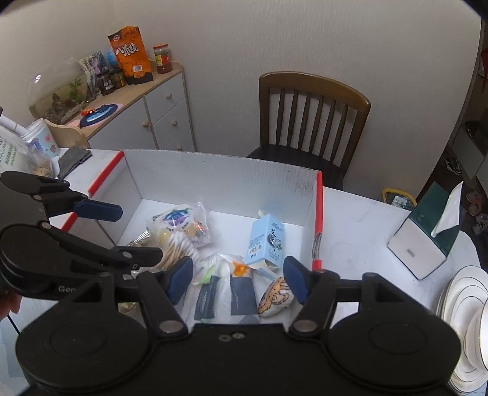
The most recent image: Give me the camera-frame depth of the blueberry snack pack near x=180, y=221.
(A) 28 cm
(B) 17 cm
(A)
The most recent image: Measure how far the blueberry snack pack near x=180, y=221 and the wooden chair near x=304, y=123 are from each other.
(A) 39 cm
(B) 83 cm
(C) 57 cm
(B)
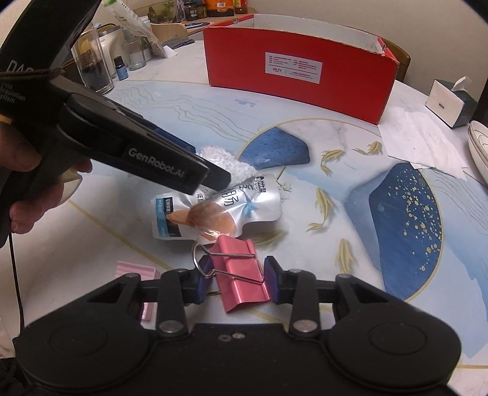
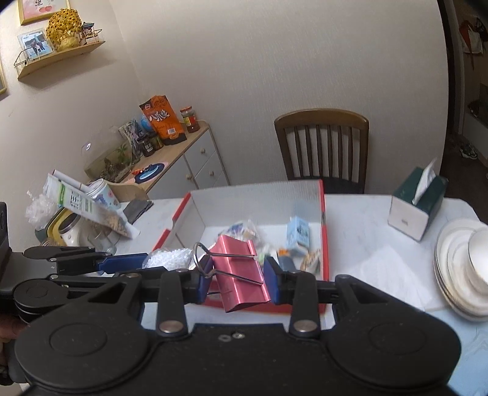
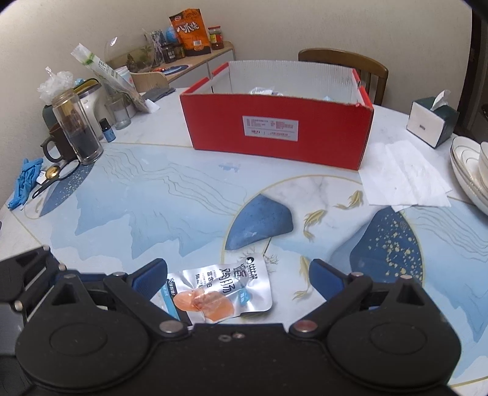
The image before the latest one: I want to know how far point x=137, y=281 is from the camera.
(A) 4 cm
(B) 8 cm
(B)
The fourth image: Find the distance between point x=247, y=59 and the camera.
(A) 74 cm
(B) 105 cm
(B)
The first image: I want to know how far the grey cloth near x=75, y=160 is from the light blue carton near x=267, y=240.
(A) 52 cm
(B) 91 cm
(A)
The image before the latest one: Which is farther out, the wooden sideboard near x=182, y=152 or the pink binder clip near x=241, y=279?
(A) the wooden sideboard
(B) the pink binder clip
(A)
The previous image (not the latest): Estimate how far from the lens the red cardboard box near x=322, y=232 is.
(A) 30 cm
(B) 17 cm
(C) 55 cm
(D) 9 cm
(A)
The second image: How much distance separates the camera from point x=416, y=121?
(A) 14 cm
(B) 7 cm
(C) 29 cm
(C)
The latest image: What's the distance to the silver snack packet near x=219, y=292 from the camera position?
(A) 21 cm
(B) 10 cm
(A)
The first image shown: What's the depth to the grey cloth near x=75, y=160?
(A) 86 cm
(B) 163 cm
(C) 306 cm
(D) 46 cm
(D)
